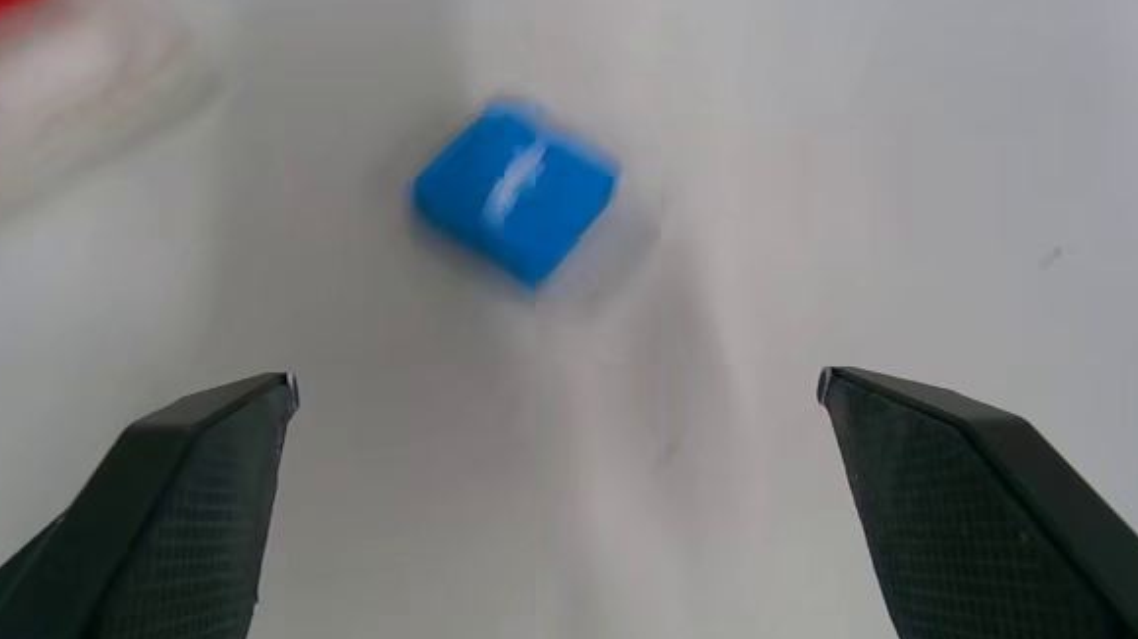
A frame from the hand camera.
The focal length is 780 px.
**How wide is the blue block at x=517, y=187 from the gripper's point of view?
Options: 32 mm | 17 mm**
32 mm

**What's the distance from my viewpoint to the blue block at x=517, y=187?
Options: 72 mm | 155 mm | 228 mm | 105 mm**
155 mm

